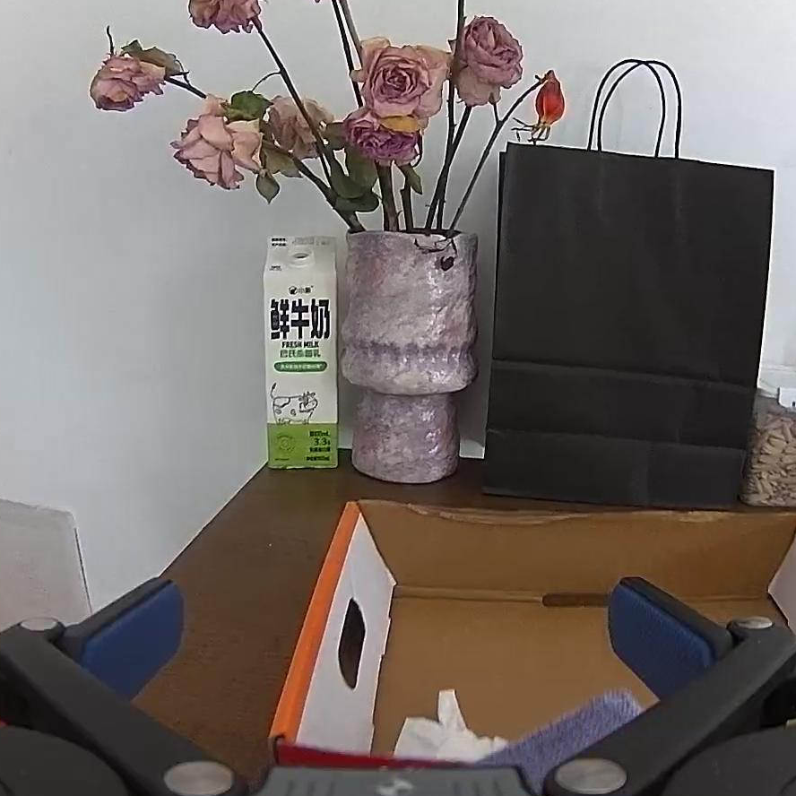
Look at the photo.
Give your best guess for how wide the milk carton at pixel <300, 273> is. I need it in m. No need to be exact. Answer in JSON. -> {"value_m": 0.07}
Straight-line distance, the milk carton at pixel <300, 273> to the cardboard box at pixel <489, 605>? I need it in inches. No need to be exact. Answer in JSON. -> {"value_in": 14}
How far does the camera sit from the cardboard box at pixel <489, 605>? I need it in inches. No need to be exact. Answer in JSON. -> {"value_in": 18}
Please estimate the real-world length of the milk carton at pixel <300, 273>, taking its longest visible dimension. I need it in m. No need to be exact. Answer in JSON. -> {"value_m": 0.23}
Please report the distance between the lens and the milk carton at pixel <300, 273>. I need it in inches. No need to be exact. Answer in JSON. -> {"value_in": 25}
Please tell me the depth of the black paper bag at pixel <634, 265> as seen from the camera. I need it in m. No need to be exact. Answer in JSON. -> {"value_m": 0.57}
